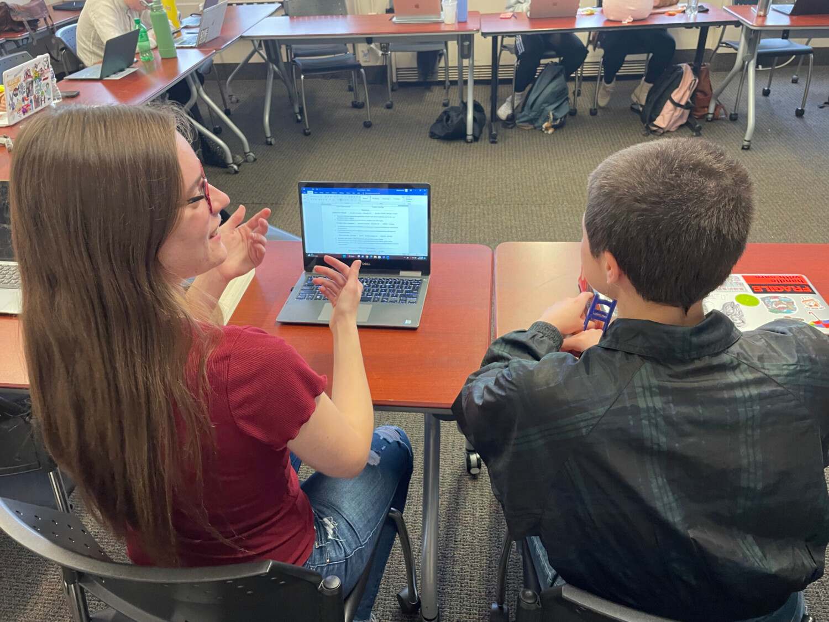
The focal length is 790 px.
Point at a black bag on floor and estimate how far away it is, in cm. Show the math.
Position in the image: (457, 123)
Endpoints: (429, 131), (486, 115)
Span in pixels = sqrt((486 - 429)^2 + (131 - 115)^2) = 59 px
True span ≈ 33.8 cm
Depth = focal length * true span / span in pixels = 790 * 33.8 / 59 = 452.6 cm
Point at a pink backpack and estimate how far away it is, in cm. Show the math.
Position in the image: (670, 99)
Endpoints: (652, 132), (688, 64)
Span in pixels = sqrt((688 - 652)^2 + (132 - 64)^2) = 77 px
True span ≈ 41.2 cm
Depth = focal length * true span / span in pixels = 790 * 41.2 / 77 = 422.7 cm
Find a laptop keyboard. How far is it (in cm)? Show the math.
Position in the image: (371, 289)
Endpoints: (297, 294), (419, 289)
Span in pixels = sqrt((419 - 297)^2 + (294 - 289)^2) = 122 px
True span ≈ 31.4 cm
Depth = focal length * true span / span in pixels = 790 * 31.4 / 122 = 203.3 cm
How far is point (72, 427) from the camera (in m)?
1.486
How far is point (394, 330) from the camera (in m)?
1.945
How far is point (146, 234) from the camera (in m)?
1.446
